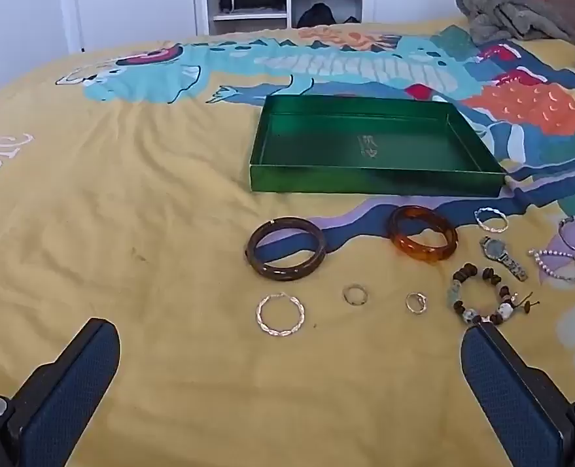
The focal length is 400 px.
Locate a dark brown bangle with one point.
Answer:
[286, 247]

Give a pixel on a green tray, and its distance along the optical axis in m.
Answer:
(373, 178), 0.435 m

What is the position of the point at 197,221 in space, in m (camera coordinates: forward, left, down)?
(0.420, 0.095, -0.012)

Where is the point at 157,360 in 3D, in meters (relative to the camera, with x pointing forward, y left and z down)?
(0.287, 0.099, 0.098)

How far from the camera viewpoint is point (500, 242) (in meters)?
0.379

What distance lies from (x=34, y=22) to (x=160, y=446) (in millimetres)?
2562

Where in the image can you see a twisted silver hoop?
(280, 314)

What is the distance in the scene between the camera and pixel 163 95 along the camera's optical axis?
704 millimetres

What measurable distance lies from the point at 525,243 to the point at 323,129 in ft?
1.085

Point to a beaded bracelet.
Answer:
[486, 296]

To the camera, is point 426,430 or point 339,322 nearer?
point 426,430

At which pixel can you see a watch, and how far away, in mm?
[502,257], 363 mm

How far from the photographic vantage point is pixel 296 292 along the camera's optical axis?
0.344m

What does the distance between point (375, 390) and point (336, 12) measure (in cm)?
198.2

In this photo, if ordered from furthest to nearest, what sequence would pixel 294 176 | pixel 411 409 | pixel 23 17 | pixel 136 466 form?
pixel 23 17, pixel 294 176, pixel 411 409, pixel 136 466

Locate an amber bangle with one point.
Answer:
(422,233)

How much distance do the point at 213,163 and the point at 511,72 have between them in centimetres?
68.3

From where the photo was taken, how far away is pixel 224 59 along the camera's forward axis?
894 millimetres

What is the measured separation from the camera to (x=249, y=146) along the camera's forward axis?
53.9cm

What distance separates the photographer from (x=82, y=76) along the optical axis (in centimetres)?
89.8

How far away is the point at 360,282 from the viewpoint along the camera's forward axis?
1.144ft

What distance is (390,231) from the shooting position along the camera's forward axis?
384mm

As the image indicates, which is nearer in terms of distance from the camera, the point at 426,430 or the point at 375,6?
the point at 426,430
